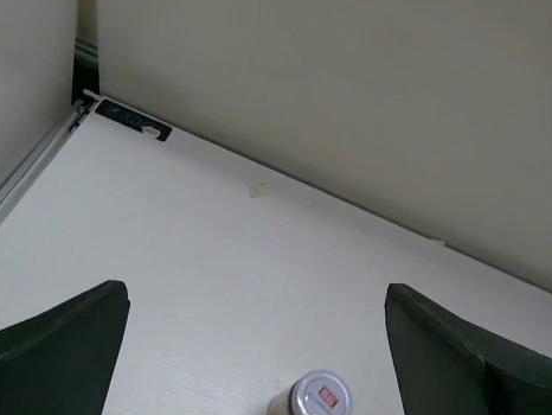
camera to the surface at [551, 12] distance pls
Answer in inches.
From the lens, the surface at [551, 12] is about 19.0 inches away.
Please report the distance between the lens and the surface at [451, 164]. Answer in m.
Relative to the camera, the surface at [451, 164] sits at a depth of 0.649 metres.
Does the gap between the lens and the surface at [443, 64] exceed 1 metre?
no
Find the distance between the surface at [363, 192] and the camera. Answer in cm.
The depth of the surface at [363, 192] is 73.1 centimetres.
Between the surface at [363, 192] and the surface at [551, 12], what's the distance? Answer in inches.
The real-world distance between the surface at [363, 192] and the surface at [551, 12] is approximately 13.2 inches.
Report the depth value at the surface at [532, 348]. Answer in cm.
Seen from the camera, the surface at [532, 348] lies at a depth of 68.5 centimetres.
